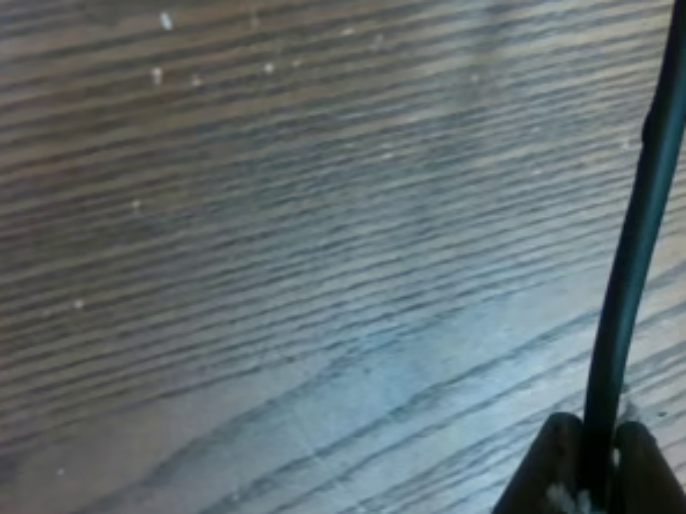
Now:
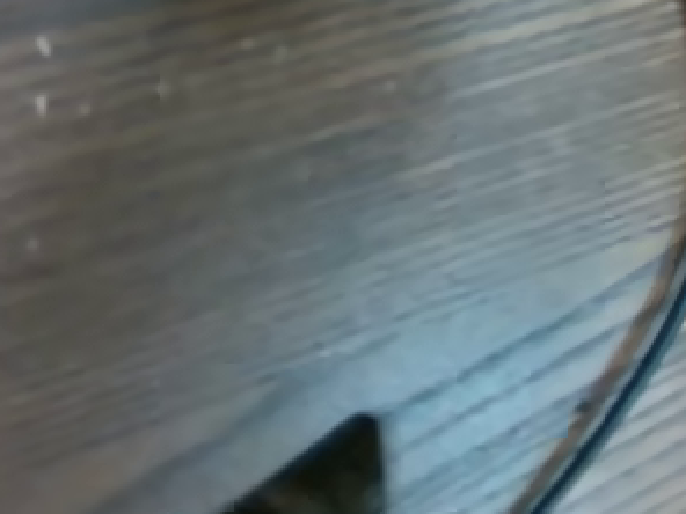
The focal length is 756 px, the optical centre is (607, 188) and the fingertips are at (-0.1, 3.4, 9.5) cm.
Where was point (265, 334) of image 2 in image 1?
[339, 302]
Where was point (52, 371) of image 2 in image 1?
[140, 323]
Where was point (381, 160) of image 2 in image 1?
[458, 147]
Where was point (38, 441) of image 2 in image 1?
[122, 388]
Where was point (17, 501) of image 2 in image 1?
[98, 443]
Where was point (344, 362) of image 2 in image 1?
[409, 333]
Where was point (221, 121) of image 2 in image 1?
[315, 101]
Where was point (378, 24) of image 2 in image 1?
[469, 19]
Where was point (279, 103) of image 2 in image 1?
[371, 86]
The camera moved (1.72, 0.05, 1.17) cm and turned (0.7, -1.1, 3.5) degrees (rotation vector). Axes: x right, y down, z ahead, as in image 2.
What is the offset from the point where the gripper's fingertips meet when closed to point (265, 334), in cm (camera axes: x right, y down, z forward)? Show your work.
Match in image 1: (339, 302)
Lens distortion: small
Without the rotation = (339, 302) rotated by (-0.7, 1.1, -3.5) degrees = (362, 326)
Shift in x = 362 - 265 = 97 px
Pixels from centre = 362 - 607 = -245 px
Depth = (focal length * move right - pixels from centre * move ahead) / shift = (756 * 1.72 - (-245) * 1.17) / 97 = (1300.32 - (-286.65)) / 97 = 1586.97 / 97 = 16.4 cm
Right of the camera = (x - centre x) * depth / focal length = (265 - 607) * 16.4 / 756 = -7.4 cm
Down from the camera = (y - centre y) * depth / focal length = (334 - 188) * 16.4 / 756 = 3.2 cm
From the fingertips = (right, down, depth) - fingertips = (-7.4, 3.2, 16.4) - (-0.1, 3.4, 9.5) = (-7.3, -0.2, 6.9) cm
Between the fingers? no
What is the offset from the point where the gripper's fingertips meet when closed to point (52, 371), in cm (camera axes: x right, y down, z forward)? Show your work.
Match in image 1: (140, 323)
Lens distortion: small
Without the rotation = (140, 323) rotated by (-0.7, 1.1, -3.5) degrees = (168, 359)
Shift in x = 168 - 52 = 116 px
Pixels from centre = 168 - 607 = -439 px
Depth = (focal length * move right - pixels from centre * move ahead) / shift = (756 * 1.72 - (-439) * 1.17) / 116 = (1300.32 - (-513.63)) / 116 = 1813.95 / 116 = 15.6 cm
Right of the camera = (x - centre x) * depth / focal length = (52 - 607) * 15.6 / 756 = -11.5 cm
Down from the camera = (y - centre y) * depth / focal length = (371 - 188) * 15.6 / 756 = 3.8 cm
From the fingertips = (right, down, depth) - fingertips = (-11.5, 3.8, 15.6) - (-0.1, 3.4, 9.5) = (-11.4, 0.4, 6.1) cm
Between the fingers? no
